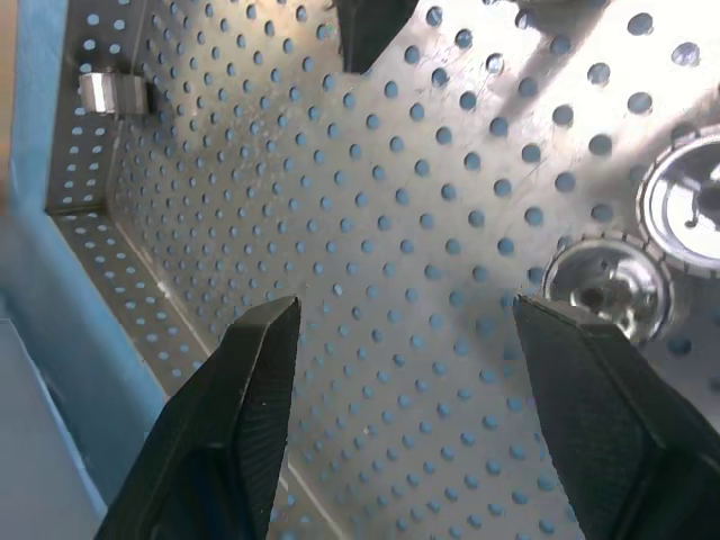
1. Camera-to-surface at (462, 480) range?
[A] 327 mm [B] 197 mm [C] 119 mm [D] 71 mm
[B]
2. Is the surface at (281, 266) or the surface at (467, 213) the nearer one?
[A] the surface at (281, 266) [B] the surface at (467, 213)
[B]
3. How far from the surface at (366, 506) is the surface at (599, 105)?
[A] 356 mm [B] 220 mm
[B]
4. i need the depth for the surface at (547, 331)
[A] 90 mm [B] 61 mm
[A]
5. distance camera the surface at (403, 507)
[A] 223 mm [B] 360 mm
[A]
